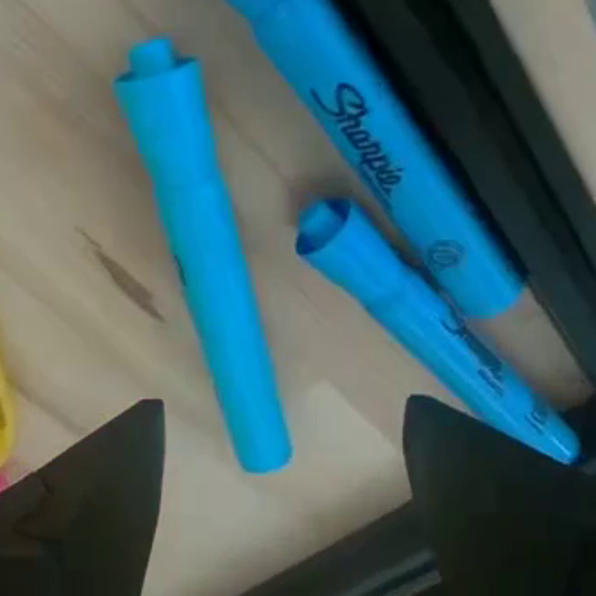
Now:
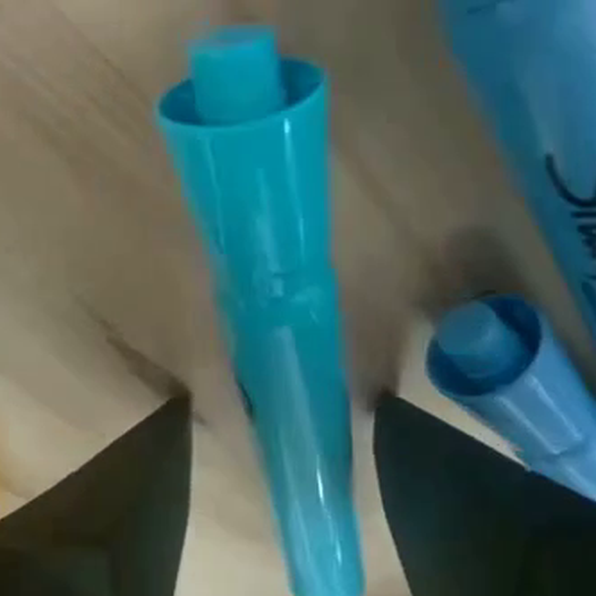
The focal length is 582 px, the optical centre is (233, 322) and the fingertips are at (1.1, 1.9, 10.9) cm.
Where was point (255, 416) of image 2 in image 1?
[185, 279]
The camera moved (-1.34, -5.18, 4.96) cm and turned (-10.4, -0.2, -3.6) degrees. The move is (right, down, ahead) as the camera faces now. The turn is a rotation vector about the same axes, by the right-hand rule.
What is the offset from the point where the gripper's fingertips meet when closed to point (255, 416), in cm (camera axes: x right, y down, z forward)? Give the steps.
Same point in image 1: (185, 279)
Lens distortion: small
Without the rotation = (185, 279) rotated by (10.4, 0.2, 3.6) degrees = (192, 167)
Disparity in y = 167 - 416 = -249 px
Pixels from centre = 167 - 322 = -155 px
Depth = (focal length * move down - pixels from centre * move ahead) / disparity = (582 * (-5.18) - (-155) * 4.96) / (-249) = (-3014.76 - (-768.8)) / (-249) = -2245.96 / (-249) = 9.0 cm
Right of the camera = (x - centre x) * depth / focal length = (255 - 233) * 9.0 / 582 = 0.3 cm
Down from the camera = (y - centre y) * depth / focal length = (416 - 322) * 9.0 / 582 = 1.5 cm
From the fingertips = (right, down, depth) - fingertips = (0.3, 1.5, 9.0) - (1.1, 1.9, 10.9) = (-0.8, -0.4, -1.9) cm
Between the fingers? maybe
